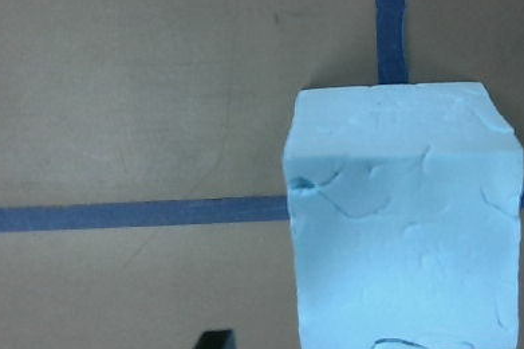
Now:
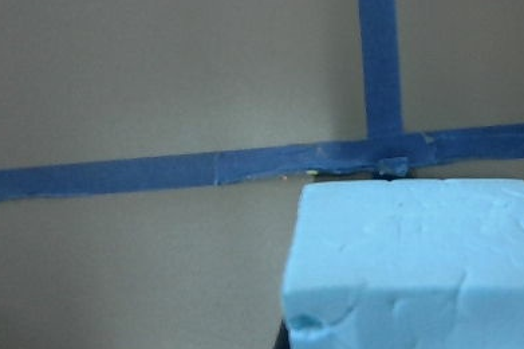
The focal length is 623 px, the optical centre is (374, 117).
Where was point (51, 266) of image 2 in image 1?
out of view
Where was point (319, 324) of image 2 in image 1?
moved
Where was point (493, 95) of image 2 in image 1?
out of view
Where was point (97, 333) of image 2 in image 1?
out of view
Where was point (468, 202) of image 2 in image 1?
moved
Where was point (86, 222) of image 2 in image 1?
out of view
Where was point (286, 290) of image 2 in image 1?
moved
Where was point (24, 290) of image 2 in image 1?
out of view
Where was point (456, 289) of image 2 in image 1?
moved
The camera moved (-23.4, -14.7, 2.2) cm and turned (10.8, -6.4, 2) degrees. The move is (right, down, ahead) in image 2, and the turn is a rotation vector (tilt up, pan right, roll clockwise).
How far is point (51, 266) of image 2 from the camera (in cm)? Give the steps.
In image 1: out of view, so can't triangulate
Depth by eye ≈ 18.2 cm
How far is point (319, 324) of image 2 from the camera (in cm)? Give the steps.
In image 1: it moved, so can't triangulate
Depth by eye ≈ 11.4 cm
